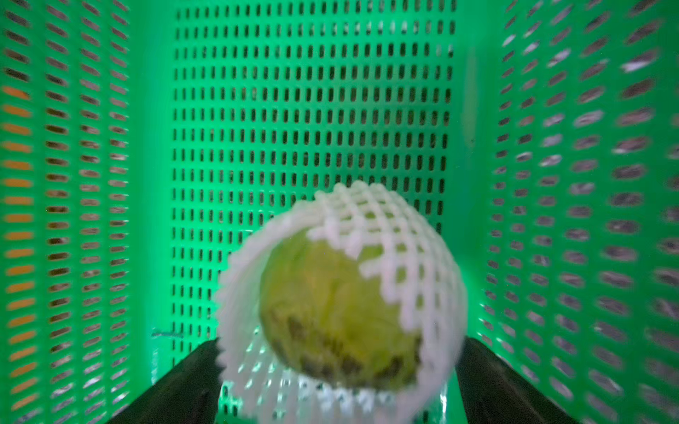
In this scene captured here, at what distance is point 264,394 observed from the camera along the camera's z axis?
8.4 centimetres

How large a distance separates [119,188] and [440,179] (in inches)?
7.25

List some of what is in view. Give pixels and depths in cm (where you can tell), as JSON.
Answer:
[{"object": "netted custard apple", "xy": [338, 293]}, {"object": "green basket", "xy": [305, 110], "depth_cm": 13.9}]

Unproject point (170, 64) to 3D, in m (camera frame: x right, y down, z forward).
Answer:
(-0.102, -0.089, 0.147)

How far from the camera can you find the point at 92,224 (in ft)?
0.421

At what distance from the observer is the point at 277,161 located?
0.465 feet

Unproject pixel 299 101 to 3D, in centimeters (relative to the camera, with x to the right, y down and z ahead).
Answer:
(-2.2, -6.4, 13.9)

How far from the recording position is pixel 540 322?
9.1 centimetres

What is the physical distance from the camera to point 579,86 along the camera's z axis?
0.266 feet

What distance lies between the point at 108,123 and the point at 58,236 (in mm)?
60

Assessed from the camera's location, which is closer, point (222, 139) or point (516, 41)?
point (516, 41)

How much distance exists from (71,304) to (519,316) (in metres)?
0.215

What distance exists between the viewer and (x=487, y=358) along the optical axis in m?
0.079

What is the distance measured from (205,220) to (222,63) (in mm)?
89

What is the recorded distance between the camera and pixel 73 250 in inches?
4.78

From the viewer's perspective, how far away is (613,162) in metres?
0.071

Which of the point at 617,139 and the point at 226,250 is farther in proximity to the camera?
the point at 226,250

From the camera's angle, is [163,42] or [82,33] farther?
[163,42]
